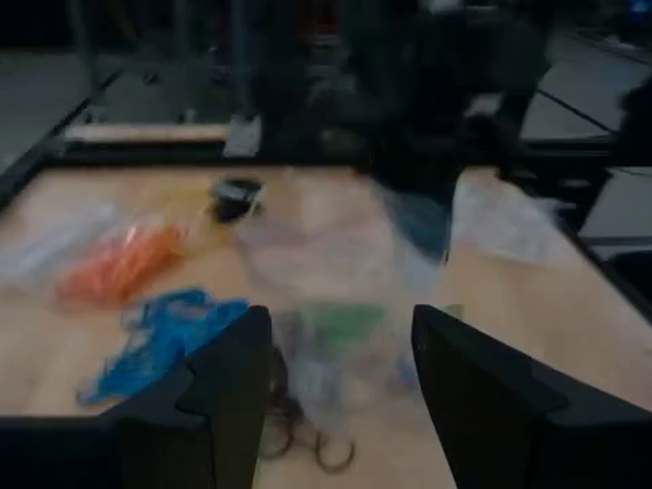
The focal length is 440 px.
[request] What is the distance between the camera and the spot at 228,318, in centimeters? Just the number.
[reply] 38.4
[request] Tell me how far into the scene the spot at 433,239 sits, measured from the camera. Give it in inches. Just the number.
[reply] 11.0
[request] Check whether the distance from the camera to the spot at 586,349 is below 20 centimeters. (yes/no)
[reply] No.
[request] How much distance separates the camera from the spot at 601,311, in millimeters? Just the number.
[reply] 451
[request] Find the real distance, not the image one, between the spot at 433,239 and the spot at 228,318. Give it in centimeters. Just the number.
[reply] 19.8
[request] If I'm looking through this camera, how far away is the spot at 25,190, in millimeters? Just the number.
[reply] 596
